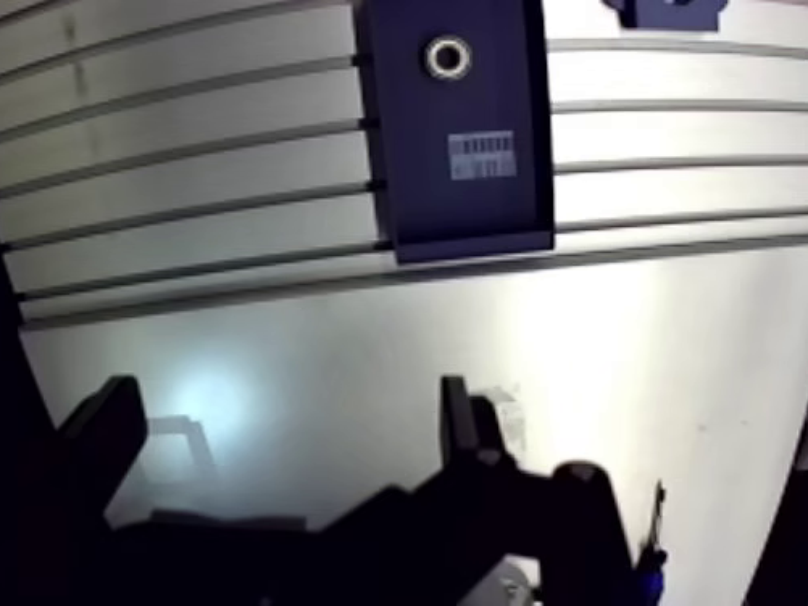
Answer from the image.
Question: Is the barcode label skinnier than 7 cm? Format: JSON
Answer: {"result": true}

Question: With the smooth unslotted strip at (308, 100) as the goal, is the required motion of the barcode label to the left or to the right in the image? Format: JSON
Answer: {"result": "left"}

